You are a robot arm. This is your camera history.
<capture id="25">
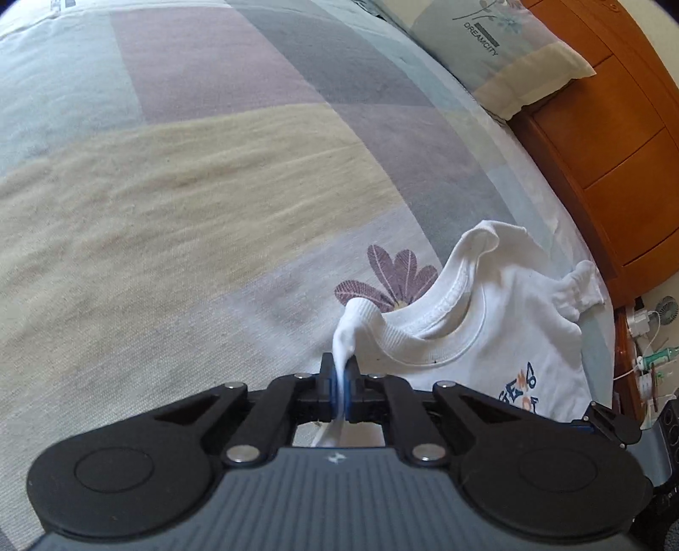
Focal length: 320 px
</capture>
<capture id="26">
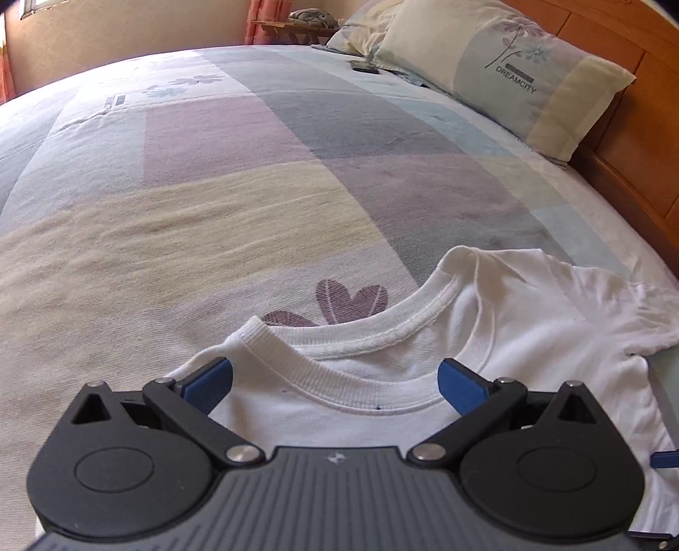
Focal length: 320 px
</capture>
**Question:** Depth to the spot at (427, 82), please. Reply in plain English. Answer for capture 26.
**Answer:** 66.3 cm or so.

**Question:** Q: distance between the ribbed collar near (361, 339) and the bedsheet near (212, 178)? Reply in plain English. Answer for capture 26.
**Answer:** Around 19.5 cm, point to point.

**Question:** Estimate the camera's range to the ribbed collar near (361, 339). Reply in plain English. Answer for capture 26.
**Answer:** Looks like 18.0 cm.

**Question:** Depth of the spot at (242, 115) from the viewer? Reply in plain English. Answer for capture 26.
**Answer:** It's 38.0 cm away.

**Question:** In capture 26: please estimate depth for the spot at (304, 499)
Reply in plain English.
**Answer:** 4.8 cm from the camera.

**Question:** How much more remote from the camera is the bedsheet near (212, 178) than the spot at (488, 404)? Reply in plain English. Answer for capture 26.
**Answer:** 17.8 cm farther.

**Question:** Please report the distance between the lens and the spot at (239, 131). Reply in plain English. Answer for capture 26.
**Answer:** Its depth is about 33.9 cm.

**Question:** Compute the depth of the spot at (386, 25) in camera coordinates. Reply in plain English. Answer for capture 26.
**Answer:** About 64.9 cm from the camera.

